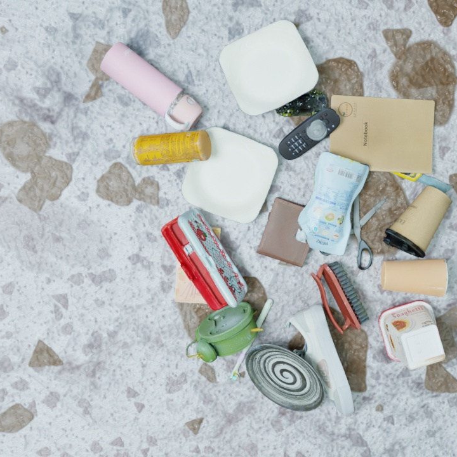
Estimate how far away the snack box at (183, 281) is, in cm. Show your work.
Edges: (213, 227), (198, 304)
True span across the view: about 15.8 cm
Apparent span = sqrt((213 - 198)^2 + (304 - 227)^2) = 78 px
Focal length: about 580 px
Distance from the camera = focal length * true span / apparent span = 580 * 15.8 / 78 = 117.5 cm
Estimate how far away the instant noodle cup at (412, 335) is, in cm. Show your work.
Edges: (401, 304), (420, 367)
True span across the view: about 13.1 cm
Apparent span = sqrt((420 - 401)^2 + (367 - 304)^2) = 66 px
Distance from the camera = focal length * true span / apparent span = 580 * 13.1 / 66 = 115.1 cm
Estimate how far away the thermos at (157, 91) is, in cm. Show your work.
Edges: (107, 52), (195, 122)
True span across the view: about 21.3 cm
Apparent span = sqrt((195 - 107)^2 + (122 - 52)^2) = 112 px
Distance from the camera = focal length * true span / apparent span = 580 * 21.3 / 112 = 110.3 cm
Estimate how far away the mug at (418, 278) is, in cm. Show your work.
Edges: (380, 278), (448, 277)
True span across the view: about 13.7 cm
Apparent span = sqrt((448 - 380)^2 + (278 - 277)^2) = 68 px
Distance from the camera = focal length * true span / apparent span = 580 * 13.7 / 68 = 116.9 cm
